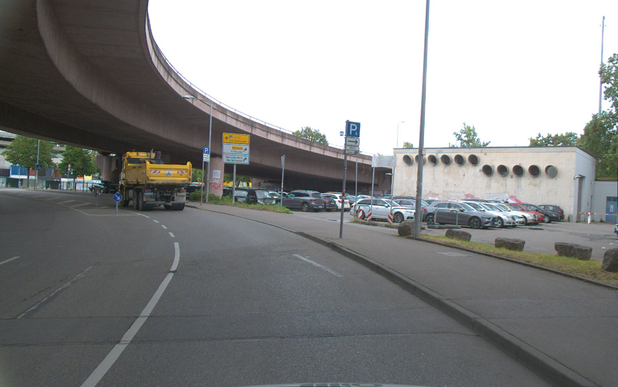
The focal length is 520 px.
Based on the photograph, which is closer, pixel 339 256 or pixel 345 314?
pixel 345 314

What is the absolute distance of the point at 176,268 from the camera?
10263 mm

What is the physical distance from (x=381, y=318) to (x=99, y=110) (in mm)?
32598

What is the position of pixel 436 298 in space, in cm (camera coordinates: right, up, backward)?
(166, -140, -706)

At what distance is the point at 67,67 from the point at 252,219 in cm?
1277

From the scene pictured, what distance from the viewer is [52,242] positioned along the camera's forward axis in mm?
14876

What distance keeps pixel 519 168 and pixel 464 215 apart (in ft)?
122

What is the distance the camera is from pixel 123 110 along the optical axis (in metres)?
38.5

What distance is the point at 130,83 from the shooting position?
35548mm

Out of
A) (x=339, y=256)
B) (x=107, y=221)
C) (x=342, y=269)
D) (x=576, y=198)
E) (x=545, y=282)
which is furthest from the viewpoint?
(x=576, y=198)

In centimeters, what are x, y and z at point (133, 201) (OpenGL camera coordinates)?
(-1122, -65, -3222)

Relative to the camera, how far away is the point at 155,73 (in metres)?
33.1

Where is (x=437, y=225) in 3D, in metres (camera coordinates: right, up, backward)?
(6.70, -1.83, -28.22)

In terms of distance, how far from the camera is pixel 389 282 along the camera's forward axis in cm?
877

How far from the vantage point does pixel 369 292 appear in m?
7.95

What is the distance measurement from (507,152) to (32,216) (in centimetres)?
4318

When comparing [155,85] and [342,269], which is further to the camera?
[155,85]

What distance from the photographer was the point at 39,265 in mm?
10451

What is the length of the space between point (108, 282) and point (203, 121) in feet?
132

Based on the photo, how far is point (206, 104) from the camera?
145 feet

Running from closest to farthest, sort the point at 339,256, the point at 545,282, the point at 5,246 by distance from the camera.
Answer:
the point at 545,282
the point at 339,256
the point at 5,246

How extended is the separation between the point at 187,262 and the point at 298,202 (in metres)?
32.4

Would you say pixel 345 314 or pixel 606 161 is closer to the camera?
pixel 345 314
